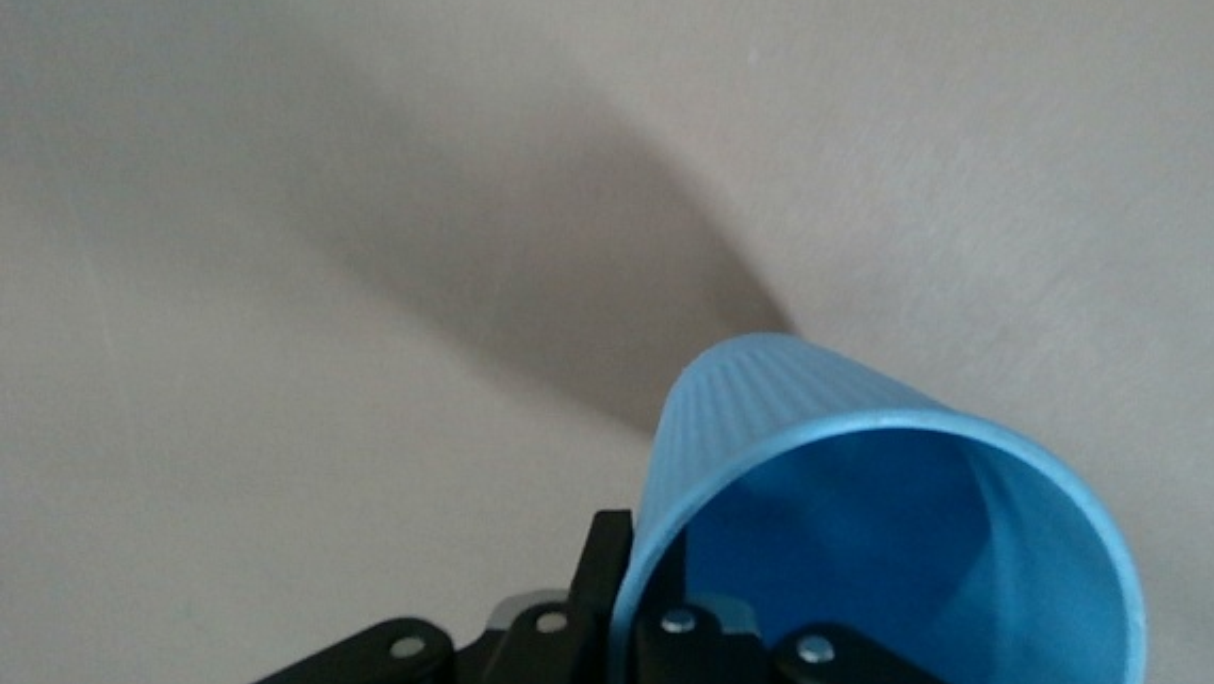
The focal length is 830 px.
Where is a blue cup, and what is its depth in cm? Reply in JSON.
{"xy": [831, 495], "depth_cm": 21.6}
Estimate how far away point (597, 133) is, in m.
0.21
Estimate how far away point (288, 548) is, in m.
0.24
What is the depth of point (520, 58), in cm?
20.7
